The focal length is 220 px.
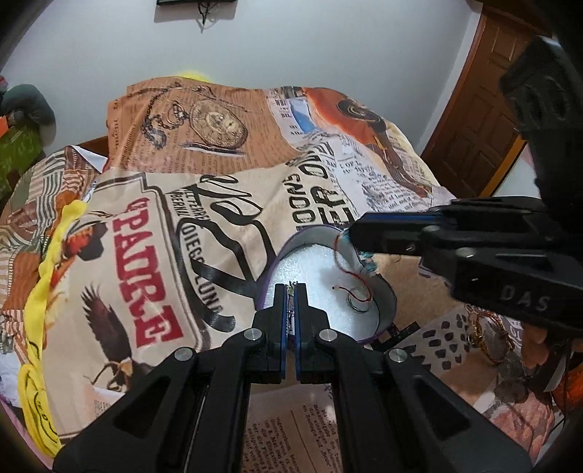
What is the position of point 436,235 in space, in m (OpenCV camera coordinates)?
(0.059, 0.000, 0.078)

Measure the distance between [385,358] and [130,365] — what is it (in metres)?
0.15

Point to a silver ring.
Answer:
(359, 304)

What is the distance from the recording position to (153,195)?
0.28 metres

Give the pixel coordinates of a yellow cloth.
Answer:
(44, 277)

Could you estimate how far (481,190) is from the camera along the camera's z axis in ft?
4.35

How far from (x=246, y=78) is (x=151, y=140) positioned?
3.312 feet

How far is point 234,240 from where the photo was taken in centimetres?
18.4

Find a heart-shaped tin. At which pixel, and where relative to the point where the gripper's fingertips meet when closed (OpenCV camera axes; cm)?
(379, 309), offset (6.8, 2.4, 2.7)

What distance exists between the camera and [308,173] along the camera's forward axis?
26.6cm

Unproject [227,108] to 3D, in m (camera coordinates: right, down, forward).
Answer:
(-0.145, -0.285, 0.434)

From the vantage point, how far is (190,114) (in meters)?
0.35

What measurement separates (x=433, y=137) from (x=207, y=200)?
2229mm

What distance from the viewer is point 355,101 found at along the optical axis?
2.011 feet

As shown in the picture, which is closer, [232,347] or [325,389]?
[232,347]

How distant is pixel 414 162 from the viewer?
0.51 m

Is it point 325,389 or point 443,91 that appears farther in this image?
point 443,91

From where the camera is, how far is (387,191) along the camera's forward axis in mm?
276

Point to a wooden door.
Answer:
(477, 120)

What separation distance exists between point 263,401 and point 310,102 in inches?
27.38

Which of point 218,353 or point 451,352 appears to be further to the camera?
point 451,352
